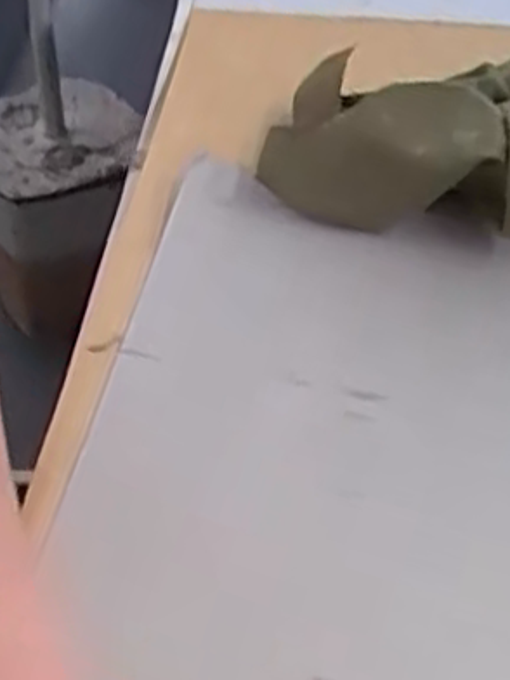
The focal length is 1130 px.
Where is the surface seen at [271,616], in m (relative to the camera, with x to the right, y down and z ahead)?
(0.005, 0.087, 0.353)

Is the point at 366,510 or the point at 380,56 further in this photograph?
the point at 380,56

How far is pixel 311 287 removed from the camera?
447 millimetres

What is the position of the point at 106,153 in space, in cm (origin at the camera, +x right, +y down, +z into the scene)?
(-17.8, -22.3, 135.4)

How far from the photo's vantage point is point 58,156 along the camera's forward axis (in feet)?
4.504

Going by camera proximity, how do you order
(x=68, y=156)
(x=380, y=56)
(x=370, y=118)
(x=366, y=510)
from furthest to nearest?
(x=68, y=156)
(x=380, y=56)
(x=370, y=118)
(x=366, y=510)

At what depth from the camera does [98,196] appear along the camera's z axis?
4.402ft

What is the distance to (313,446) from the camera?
402 millimetres

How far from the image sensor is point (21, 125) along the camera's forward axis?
1407 mm

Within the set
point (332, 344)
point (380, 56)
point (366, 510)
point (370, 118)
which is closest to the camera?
point (366, 510)

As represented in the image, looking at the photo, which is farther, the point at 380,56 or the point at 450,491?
the point at 380,56

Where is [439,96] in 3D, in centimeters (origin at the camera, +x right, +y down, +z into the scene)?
(7.4, -9.8, 46.3)

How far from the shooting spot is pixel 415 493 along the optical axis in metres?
0.389

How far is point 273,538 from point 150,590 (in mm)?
56

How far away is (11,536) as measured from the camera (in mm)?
297

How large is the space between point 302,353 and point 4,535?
159 mm

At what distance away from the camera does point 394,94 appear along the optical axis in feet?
1.540

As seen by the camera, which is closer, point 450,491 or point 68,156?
point 450,491

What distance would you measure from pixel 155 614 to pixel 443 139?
0.753ft

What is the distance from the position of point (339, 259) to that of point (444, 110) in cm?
7.2

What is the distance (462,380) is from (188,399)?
4.00 inches

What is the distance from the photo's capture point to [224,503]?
389 mm

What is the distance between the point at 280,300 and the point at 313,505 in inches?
3.55
